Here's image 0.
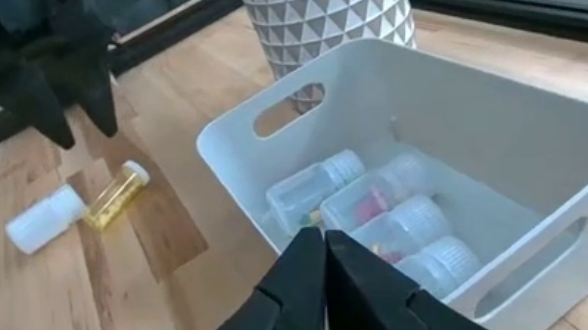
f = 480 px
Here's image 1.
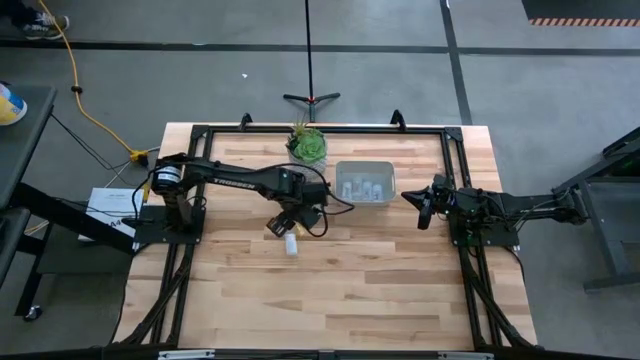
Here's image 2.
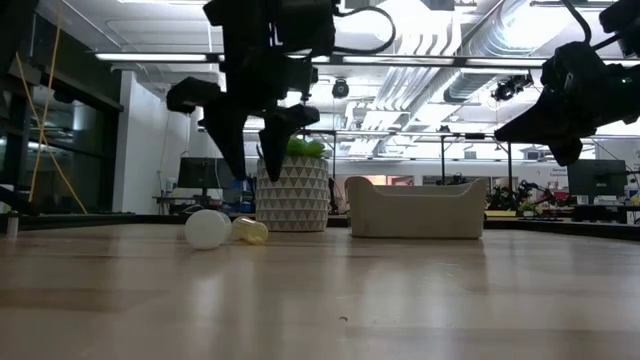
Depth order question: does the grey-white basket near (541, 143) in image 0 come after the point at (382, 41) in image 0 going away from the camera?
nope
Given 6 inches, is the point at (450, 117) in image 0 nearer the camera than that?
nope
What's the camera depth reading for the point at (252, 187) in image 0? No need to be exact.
approximately 13 inches
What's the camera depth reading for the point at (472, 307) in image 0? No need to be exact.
approximately 6 inches
